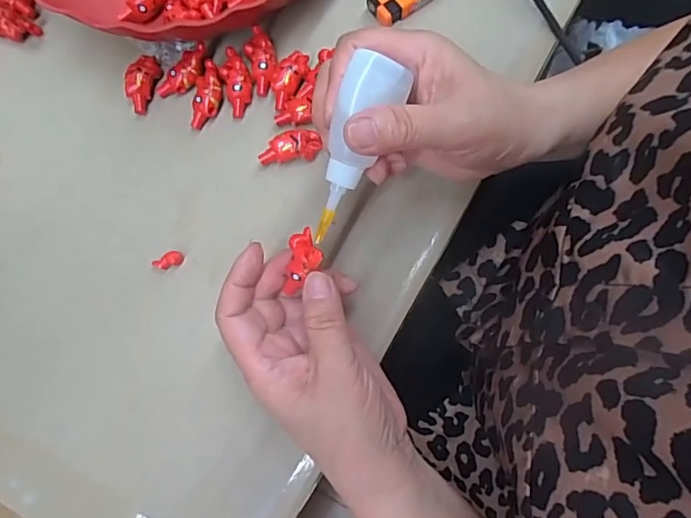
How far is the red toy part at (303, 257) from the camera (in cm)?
26.3
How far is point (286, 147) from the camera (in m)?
0.313
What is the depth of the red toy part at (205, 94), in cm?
32.9
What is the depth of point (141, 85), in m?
0.330
